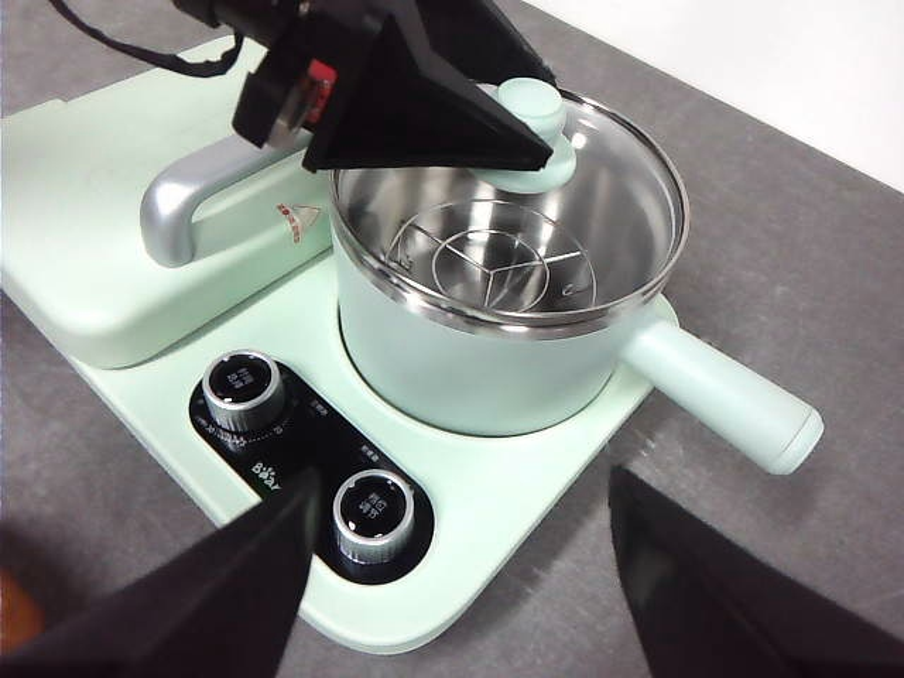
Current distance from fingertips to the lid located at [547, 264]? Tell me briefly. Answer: Something like 228 millimetres.
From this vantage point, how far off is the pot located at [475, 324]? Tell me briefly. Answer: Around 238 millimetres.
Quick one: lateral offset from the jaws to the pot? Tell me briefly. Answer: Looks like 4 millimetres to the right.
